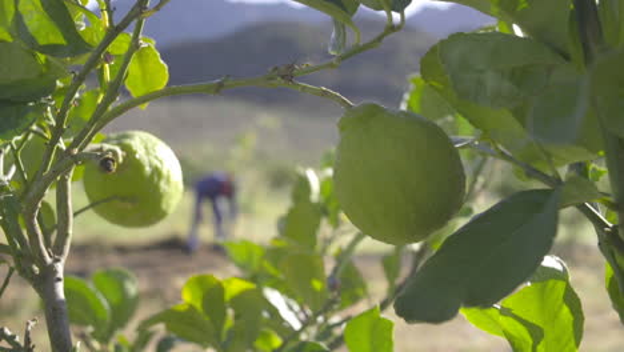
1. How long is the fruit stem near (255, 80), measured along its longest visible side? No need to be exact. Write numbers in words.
eighteen centimetres
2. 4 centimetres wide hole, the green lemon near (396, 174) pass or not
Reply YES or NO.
NO
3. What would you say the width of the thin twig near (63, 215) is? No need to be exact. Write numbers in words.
one centimetre
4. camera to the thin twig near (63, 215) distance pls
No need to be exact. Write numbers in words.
sixty-three centimetres
